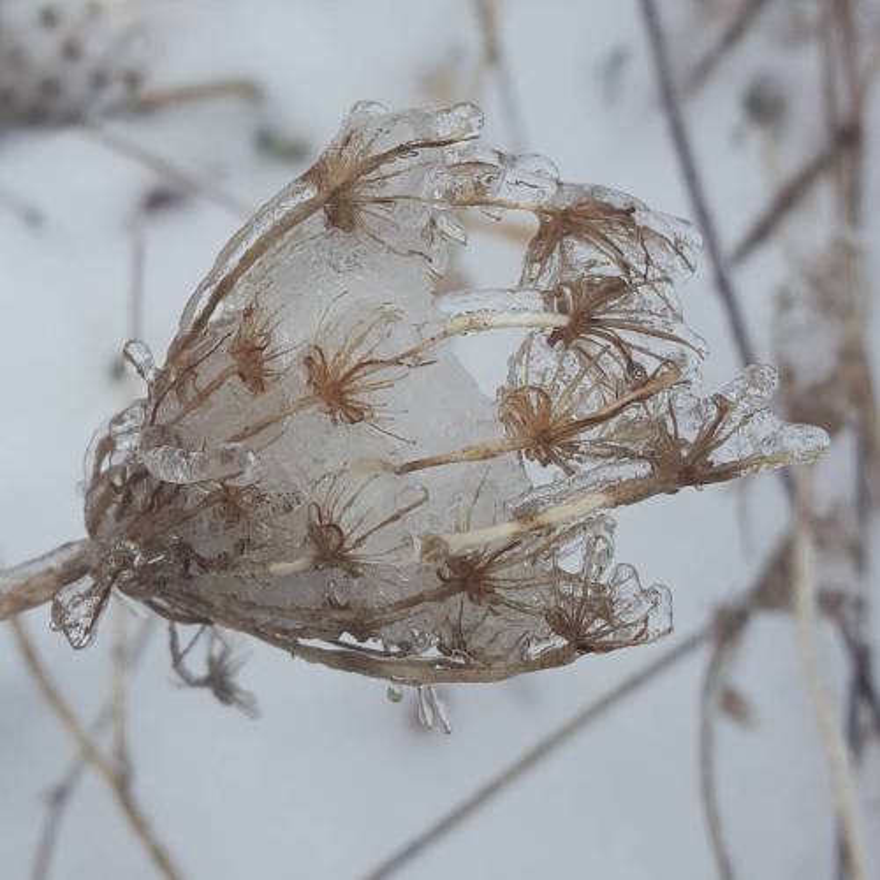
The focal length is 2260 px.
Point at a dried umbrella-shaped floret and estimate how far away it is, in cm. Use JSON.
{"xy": [403, 437], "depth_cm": 15.6}
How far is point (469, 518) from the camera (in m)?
0.156
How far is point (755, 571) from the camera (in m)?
0.234
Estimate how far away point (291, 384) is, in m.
0.156
